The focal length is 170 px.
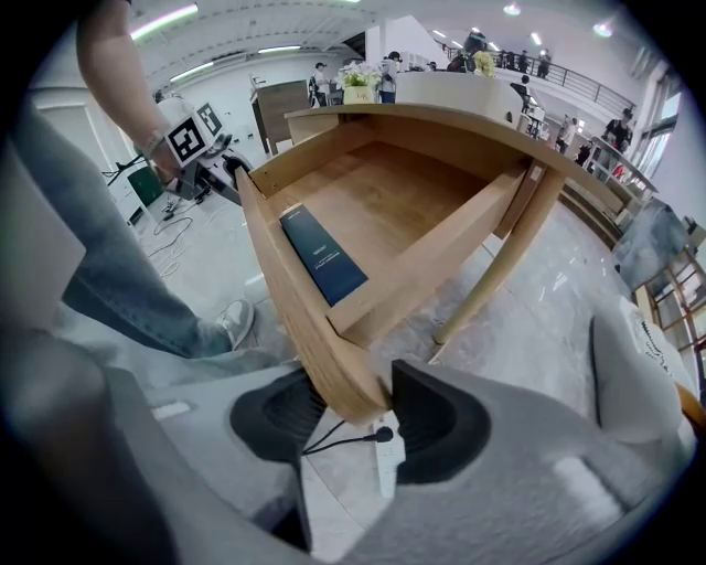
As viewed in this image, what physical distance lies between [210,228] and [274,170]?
36.23 inches

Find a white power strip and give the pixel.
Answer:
[386,457]

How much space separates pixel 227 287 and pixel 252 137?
6.30m

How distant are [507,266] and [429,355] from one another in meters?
0.30

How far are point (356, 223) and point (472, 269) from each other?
559 millimetres

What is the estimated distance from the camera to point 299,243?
184 millimetres

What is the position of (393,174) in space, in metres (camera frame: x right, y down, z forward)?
(0.060, -0.169, 0.248)

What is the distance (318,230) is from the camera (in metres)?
0.19

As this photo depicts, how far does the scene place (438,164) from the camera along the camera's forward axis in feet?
0.78

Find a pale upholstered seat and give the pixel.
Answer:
(635, 363)

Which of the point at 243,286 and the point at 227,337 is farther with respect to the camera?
the point at 243,286

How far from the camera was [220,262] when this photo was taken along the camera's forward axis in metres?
0.64

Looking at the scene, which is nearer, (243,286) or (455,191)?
(455,191)

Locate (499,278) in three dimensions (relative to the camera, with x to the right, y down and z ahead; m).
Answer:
(0.237, 0.003, 0.229)

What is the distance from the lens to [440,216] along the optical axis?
7.42 inches

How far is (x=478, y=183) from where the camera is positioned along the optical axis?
0.20 m

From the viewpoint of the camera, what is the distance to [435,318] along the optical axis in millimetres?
459

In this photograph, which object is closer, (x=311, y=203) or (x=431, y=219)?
(x=431, y=219)

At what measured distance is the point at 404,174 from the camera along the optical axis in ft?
0.80
